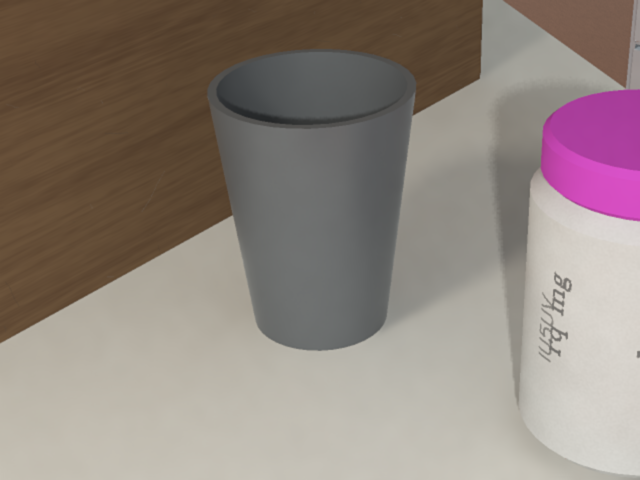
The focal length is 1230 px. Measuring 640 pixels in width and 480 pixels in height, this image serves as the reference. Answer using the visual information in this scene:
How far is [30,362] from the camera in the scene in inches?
17.35

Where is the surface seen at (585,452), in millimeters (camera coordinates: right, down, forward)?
(80, 64, 369)

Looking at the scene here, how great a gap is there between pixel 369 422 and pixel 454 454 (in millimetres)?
32

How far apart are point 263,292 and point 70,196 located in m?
0.084

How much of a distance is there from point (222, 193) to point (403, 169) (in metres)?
0.125

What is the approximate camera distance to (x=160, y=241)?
0.503 m

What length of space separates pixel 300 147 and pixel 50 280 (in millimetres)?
127

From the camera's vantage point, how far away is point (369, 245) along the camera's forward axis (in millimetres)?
421

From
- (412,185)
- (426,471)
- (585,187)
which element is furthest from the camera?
(412,185)

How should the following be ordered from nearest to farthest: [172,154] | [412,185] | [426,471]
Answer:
[426,471], [172,154], [412,185]

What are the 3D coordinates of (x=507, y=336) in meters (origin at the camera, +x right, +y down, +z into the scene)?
(0.068, 0.035, 0.445)

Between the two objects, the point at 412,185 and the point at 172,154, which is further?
the point at 412,185

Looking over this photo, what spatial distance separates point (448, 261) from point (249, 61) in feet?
0.387

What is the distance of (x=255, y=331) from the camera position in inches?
17.84

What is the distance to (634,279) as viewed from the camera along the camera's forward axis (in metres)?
0.335

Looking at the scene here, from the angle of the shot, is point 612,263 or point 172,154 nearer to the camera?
point 612,263

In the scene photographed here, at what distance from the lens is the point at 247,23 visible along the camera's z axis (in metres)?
0.505

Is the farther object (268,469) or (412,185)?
(412,185)

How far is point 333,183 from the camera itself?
1.311ft

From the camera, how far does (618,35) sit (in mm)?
3005

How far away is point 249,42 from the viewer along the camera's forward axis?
50.9 centimetres

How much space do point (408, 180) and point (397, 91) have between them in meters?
0.130

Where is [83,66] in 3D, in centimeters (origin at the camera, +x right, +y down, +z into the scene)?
(-8.5, -6.3, 44.4)
